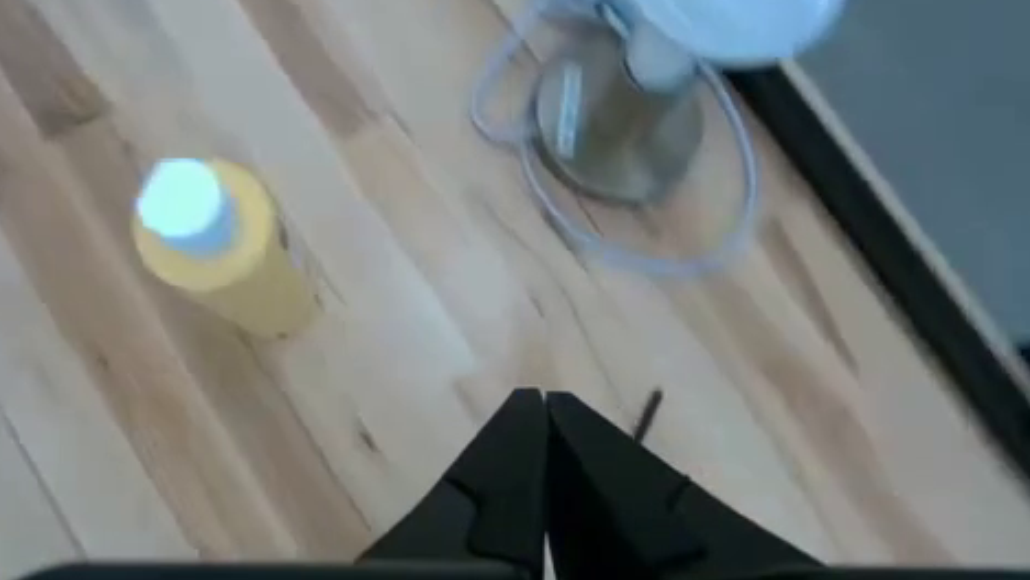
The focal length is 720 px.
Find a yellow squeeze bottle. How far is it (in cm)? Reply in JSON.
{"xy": [209, 236], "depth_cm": 23.4}
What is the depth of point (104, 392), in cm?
37.0
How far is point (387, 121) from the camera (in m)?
0.41
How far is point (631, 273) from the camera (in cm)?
41.2
